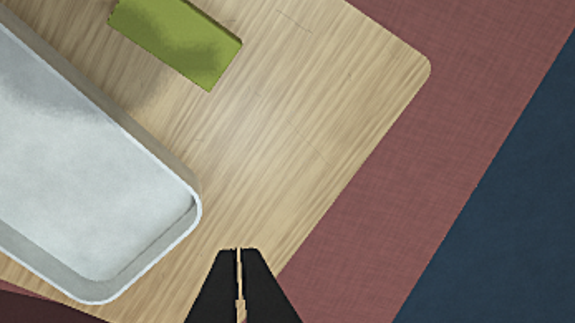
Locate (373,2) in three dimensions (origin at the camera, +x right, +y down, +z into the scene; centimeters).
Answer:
(6.9, -12.9, 46.0)

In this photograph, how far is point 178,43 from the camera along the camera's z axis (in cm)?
42.3

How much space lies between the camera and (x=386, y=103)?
497mm

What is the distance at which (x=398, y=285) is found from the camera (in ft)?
1.918

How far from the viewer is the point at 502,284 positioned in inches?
72.65

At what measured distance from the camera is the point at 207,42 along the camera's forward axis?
0.426 meters

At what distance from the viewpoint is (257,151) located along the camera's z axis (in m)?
0.497

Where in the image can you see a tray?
[25, 151]

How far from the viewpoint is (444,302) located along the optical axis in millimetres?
1844

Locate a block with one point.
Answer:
(174, 30)

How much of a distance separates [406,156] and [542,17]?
6.28 inches

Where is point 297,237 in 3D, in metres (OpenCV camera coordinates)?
(0.009, 0.077, 0.541)

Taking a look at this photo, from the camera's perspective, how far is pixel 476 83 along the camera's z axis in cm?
50.2
